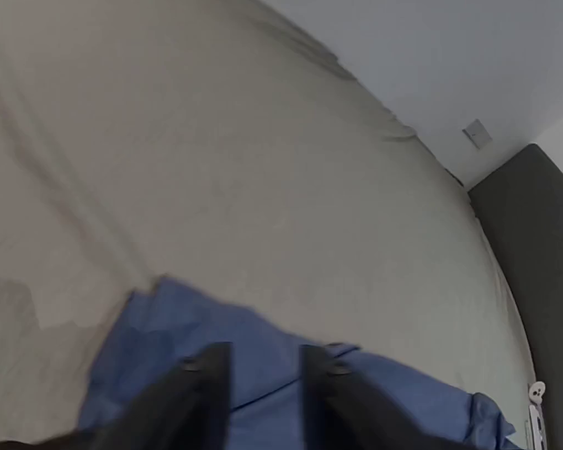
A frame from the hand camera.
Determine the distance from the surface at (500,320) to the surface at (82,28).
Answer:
Straight line: 126.9 centimeters.
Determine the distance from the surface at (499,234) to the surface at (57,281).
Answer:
Straight line: 164.6 centimeters.
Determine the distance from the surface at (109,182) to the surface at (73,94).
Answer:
Straight line: 12.5 centimeters.
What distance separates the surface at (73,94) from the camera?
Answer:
Somewhere near 27.2 centimeters.
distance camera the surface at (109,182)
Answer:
Close to 25.5 centimeters.
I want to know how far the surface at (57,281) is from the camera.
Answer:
Roughly 18.4 centimeters.
